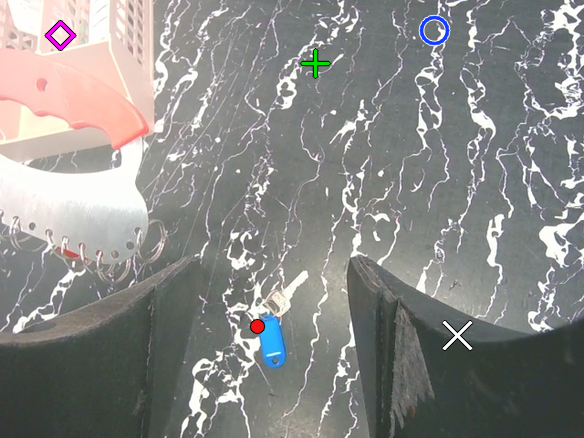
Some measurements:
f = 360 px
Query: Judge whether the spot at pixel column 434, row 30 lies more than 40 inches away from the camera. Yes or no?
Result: no
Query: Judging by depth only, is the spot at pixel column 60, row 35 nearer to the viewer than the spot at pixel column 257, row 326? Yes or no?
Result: no
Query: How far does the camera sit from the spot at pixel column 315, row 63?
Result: The depth is 16.8 inches.
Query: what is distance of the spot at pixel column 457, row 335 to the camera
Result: Close to 2.5 inches.
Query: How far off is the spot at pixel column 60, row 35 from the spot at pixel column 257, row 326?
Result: Looks like 15.7 inches.
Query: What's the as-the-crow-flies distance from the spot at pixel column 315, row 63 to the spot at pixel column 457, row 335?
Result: It's about 16.5 inches.
